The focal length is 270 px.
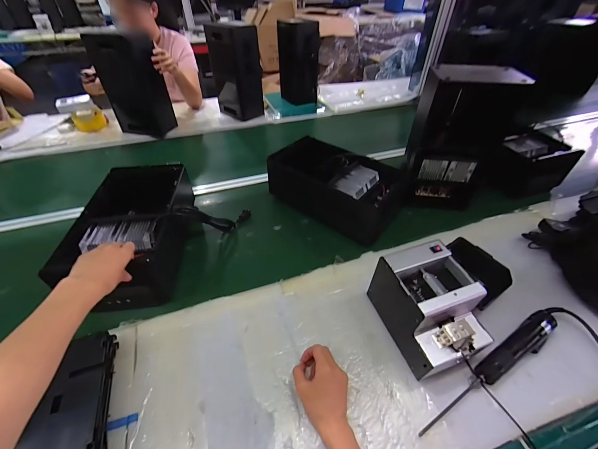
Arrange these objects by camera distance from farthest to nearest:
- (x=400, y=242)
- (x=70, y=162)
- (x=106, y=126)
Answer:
(x=106, y=126)
(x=70, y=162)
(x=400, y=242)

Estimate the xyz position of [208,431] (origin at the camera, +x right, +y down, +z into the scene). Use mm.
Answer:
(-141, 321, 424)

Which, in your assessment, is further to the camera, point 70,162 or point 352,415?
point 70,162

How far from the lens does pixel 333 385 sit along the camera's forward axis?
42.1 cm

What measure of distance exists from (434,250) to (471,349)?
0.554 feet

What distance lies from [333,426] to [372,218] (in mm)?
430

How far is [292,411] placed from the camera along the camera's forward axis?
0.445 m

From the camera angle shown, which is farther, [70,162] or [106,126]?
[106,126]

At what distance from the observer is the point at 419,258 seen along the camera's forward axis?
0.491 m

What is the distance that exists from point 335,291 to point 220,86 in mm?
1179

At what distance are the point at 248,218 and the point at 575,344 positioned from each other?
0.754 meters

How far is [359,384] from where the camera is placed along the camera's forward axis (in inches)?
18.59

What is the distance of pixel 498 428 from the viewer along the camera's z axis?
43.2 centimetres

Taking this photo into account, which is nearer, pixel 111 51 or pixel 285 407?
pixel 285 407

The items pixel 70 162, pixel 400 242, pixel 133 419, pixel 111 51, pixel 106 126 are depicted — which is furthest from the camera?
pixel 106 126

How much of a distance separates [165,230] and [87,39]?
848 millimetres

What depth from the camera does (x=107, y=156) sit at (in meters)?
1.117

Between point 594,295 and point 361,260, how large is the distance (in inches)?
22.69

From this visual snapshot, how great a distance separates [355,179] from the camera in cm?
74.5

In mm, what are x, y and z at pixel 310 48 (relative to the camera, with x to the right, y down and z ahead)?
(55, -818, 1267)

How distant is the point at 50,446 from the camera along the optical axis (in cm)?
36.4

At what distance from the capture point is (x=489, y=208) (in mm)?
866

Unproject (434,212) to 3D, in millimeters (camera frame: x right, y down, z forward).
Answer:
(431, -38, 871)
